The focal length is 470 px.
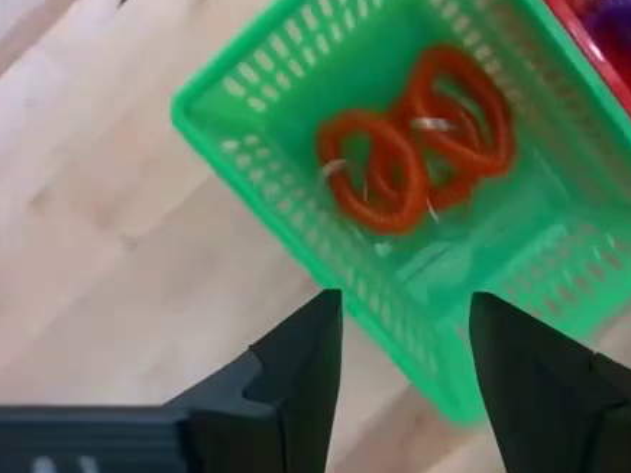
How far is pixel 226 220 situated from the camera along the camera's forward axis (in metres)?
0.22

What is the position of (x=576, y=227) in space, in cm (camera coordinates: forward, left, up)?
(19.8, -11.7, 0.4)

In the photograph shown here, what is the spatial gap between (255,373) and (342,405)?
0.17m

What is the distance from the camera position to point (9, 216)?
8.75 inches

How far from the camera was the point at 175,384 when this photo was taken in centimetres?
22.9

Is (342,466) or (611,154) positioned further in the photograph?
(342,466)

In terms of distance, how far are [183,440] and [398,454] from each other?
21.9 centimetres

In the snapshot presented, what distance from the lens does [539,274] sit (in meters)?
0.20

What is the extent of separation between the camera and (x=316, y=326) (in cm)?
8.5

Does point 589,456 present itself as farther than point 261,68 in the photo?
No

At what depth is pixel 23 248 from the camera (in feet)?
0.73

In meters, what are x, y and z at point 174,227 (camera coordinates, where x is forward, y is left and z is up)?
(0.218, 0.062, 0.004)

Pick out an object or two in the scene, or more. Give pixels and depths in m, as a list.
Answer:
- green basket (261, 149): 0.187 m

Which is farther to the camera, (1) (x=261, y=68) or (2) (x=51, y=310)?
(2) (x=51, y=310)

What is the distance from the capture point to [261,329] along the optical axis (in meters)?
0.22

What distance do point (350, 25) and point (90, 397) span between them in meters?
0.20

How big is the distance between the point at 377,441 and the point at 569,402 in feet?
0.60

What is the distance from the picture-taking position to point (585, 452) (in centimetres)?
5.8
